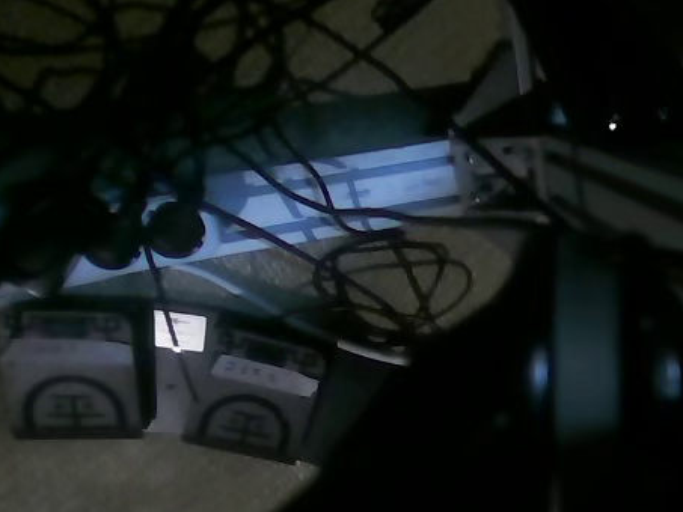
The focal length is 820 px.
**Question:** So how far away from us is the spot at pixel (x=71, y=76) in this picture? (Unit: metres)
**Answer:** ~0.676 metres

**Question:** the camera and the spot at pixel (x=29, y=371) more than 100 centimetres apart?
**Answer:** no

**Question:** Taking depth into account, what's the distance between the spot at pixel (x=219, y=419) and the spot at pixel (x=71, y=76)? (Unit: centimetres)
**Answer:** ~27.9 centimetres

